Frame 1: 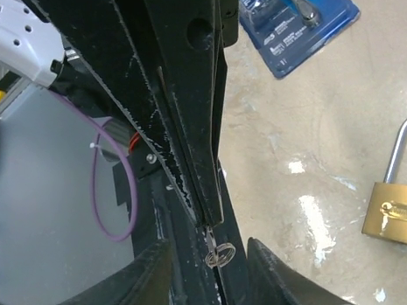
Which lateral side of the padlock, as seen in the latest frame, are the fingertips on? left
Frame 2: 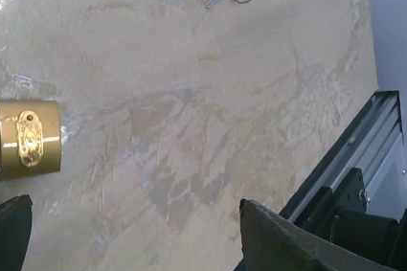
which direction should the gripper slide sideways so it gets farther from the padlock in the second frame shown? right
